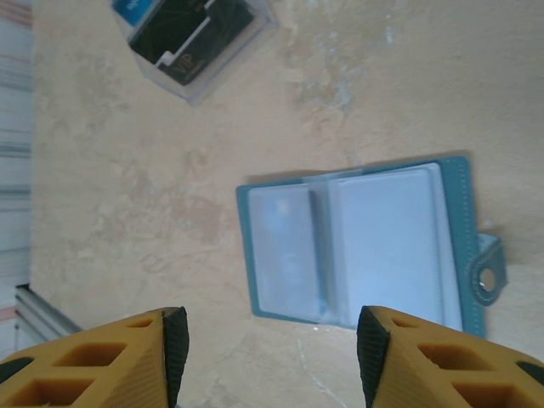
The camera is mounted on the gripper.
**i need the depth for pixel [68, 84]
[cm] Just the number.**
45.3

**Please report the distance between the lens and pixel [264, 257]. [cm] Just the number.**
25.3

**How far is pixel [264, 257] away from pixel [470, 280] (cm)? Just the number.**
13.4

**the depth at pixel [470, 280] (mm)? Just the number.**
177

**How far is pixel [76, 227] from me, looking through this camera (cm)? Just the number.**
45.6

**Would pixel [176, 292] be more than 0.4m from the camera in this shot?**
Nope

